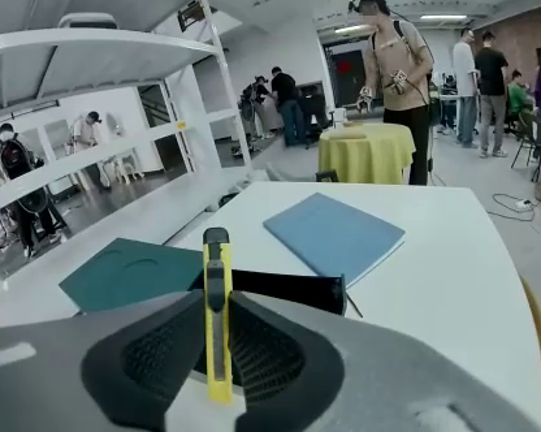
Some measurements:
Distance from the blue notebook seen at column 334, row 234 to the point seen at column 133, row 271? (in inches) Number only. 12.7
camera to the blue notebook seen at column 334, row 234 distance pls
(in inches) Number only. 13.5
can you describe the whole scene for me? a gripper with dark fingertips is holding a yellow and black utility knife over a white table, with a blue notebook and a flat dark green item nearby. behind it is a big room where several people are standing around, some wearing gear on their heads or backs, and there's a round table with a yellow cloth. a white metal shelf frame runs along the left side.
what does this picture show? it shows a gripper holding a yellow utility knife above a white table in a busy workspace with people in the background.
